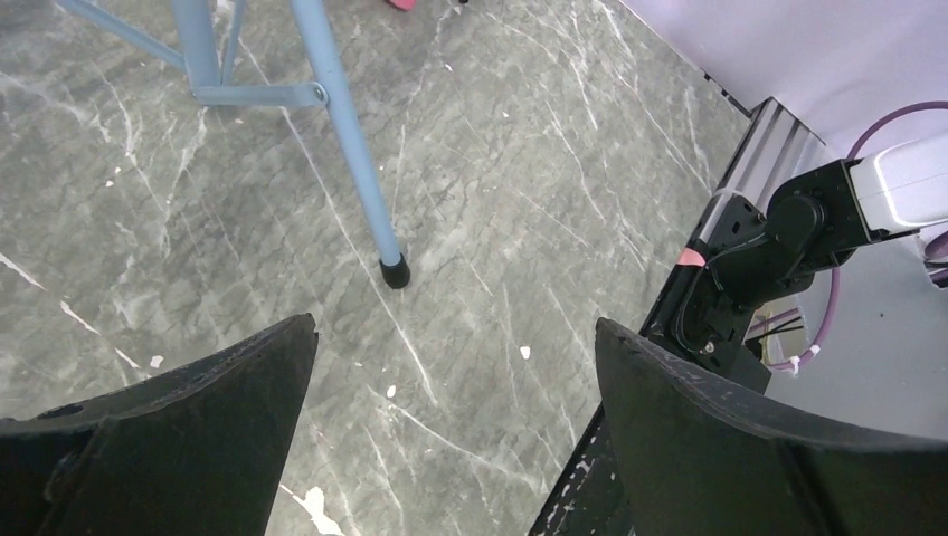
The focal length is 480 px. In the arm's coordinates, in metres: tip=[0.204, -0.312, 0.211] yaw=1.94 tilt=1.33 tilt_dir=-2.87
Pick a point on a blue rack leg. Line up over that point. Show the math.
Blue rack leg: at (337, 84)
Going straight down, the gripper lands at: (362, 411)
Error right in the image ≈ -0.047 m
Error up in the image ≈ 0.125 m
Image right, in the arm's axes = (cos(yaw), sin(yaw)) = (cos(1.94), sin(1.94)) = (-0.361, 0.933)
Image up, in the arm's axes = (-sin(yaw), cos(yaw)) = (-0.933, -0.361)
Move = error right × image right + error up × image up = -0.047 × (-0.361, 0.933) + 0.125 × (-0.933, -0.361) = (-0.100, -0.089) m
Goal = tip + move = (0.204, -0.312) + (-0.100, -0.089) = (0.104, -0.401) m
Distance to move = √((-0.100)² + (-0.089)²) = 0.134 m
Lined up to begin with (within 0.02 m)? 0.134 ≥ 0.02, so no
